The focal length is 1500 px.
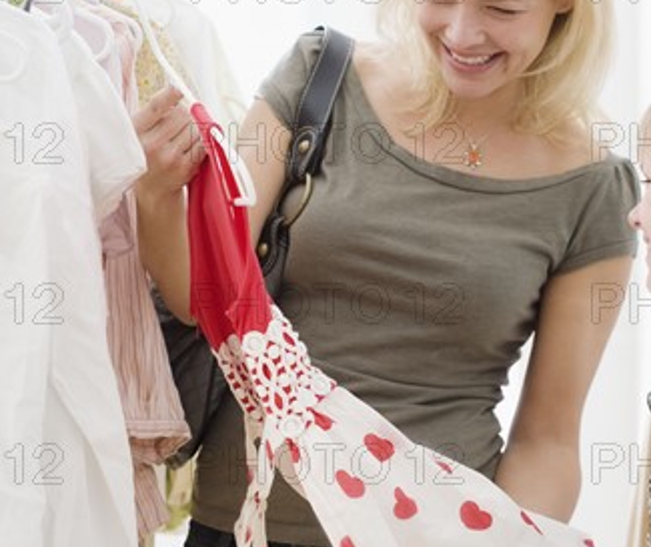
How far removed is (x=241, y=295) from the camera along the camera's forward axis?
1282 millimetres

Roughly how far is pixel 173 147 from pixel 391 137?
20cm

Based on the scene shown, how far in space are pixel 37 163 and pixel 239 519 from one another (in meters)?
0.35

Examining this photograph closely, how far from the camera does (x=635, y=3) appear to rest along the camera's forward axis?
2486 millimetres

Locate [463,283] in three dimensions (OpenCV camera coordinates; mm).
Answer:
(125, 9, 1352)

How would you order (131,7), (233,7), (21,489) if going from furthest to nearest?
1. (233,7)
2. (131,7)
3. (21,489)

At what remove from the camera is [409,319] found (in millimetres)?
1370

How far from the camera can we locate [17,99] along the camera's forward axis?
1266mm

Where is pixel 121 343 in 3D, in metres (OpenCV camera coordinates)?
(-0.19, 0.06, 1.37)

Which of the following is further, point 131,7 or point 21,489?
point 131,7

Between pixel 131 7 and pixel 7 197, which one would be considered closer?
pixel 7 197

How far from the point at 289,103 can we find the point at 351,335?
0.73 feet

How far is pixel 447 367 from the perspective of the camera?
1.38m

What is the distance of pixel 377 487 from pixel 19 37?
1.59ft

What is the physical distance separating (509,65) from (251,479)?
1.46ft

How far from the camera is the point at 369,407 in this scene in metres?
1.29

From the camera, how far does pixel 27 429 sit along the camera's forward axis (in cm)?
123

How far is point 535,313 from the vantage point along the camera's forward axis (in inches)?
55.7

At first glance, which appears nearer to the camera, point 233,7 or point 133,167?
point 133,167

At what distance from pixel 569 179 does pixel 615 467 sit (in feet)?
3.98

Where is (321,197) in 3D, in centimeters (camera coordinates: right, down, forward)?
(0, -7, 136)

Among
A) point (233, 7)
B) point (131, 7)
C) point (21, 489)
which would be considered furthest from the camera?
point (233, 7)

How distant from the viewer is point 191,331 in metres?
1.44
